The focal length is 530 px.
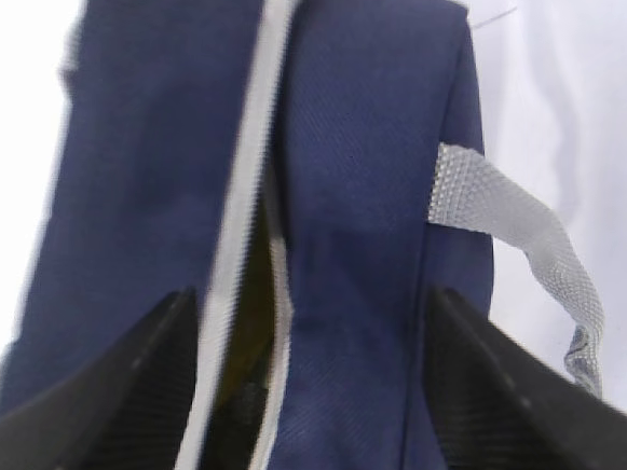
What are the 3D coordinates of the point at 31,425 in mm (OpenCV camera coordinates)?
(-37, 25, 70)

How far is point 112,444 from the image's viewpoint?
0.241ft

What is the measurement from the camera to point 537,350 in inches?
12.60

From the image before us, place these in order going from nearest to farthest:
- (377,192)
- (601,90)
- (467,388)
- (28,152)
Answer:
(467,388) < (377,192) < (601,90) < (28,152)

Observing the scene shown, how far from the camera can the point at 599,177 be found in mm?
313

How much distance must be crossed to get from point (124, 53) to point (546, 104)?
0.26m

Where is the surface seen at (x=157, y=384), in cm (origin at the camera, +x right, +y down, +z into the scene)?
(-2.7, 2.6, 9.3)

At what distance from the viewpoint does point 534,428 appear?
0.230 feet

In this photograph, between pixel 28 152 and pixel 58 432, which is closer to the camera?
pixel 58 432

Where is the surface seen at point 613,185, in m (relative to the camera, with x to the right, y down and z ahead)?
(0.175, -0.029, 0.311)

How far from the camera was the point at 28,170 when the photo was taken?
0.40 m

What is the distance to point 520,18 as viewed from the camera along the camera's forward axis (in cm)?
32.6

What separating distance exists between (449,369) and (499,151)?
25.3 centimetres

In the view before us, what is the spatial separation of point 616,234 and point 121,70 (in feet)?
0.94

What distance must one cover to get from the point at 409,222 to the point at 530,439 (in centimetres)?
7.0

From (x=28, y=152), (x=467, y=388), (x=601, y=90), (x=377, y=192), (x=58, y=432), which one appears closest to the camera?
(x=58, y=432)

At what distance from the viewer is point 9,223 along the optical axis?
40.2cm

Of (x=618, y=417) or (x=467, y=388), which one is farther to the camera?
(x=467, y=388)

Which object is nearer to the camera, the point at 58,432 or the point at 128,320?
the point at 58,432

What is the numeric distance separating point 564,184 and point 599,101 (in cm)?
5.3

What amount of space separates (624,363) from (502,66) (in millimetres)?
189

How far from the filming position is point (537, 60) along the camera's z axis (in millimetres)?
323

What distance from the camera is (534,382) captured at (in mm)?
82
